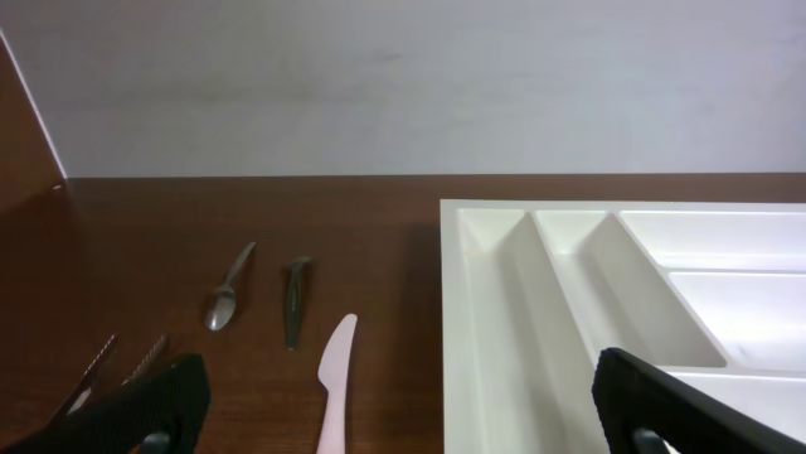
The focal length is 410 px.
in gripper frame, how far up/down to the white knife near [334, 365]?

Down by 15.7 cm.

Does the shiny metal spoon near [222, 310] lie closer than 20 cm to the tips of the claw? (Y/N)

N.

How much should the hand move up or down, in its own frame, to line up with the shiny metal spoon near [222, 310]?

Down by 14.9 cm.

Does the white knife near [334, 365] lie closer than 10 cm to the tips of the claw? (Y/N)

N.

